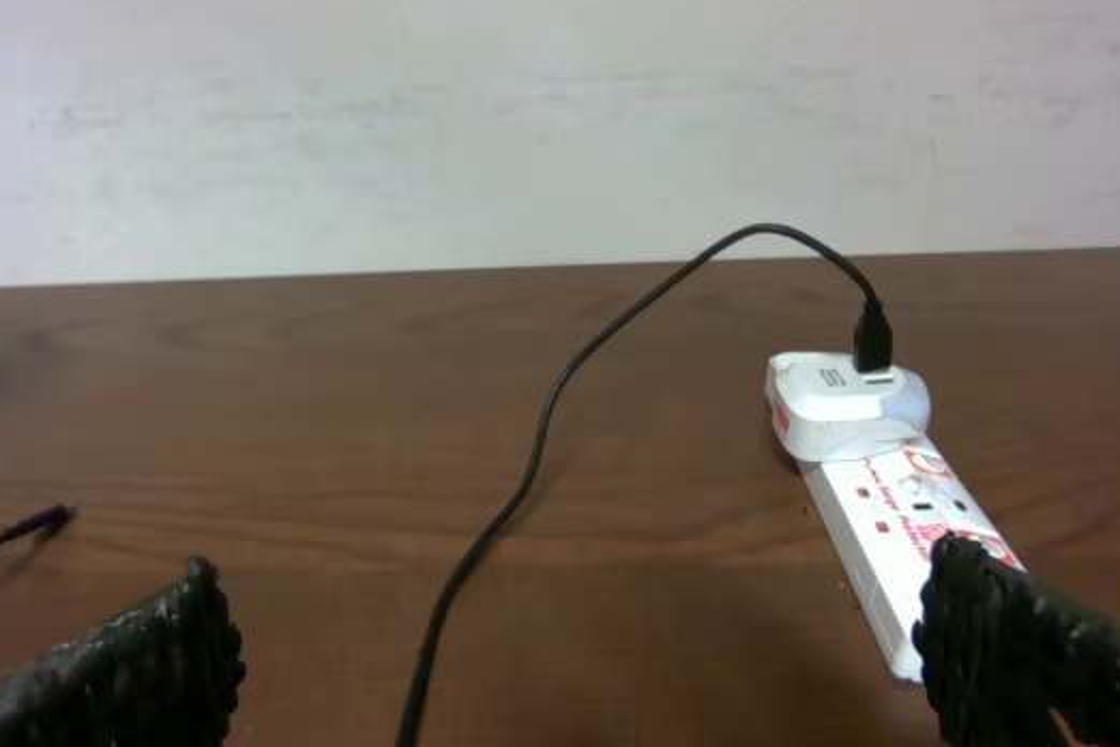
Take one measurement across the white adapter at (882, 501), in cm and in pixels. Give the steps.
True span ~ 6.3 cm
Edges: (829, 527), (949, 469)
Span in pixels = sqrt((949 - 829)**2 + (527 - 469)**2) = 133 px
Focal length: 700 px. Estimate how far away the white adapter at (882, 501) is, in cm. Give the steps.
Depth = focal length * true span / span in pixels = 700 * 6.3 / 133 = 33.2 cm
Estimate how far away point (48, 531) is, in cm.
35.8
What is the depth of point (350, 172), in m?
0.585
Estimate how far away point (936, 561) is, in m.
0.094
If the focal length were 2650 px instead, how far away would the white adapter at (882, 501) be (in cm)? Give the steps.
Depth = focal length * true span / span in pixels = 2650 * 6.3 / 133 = 125.5 cm
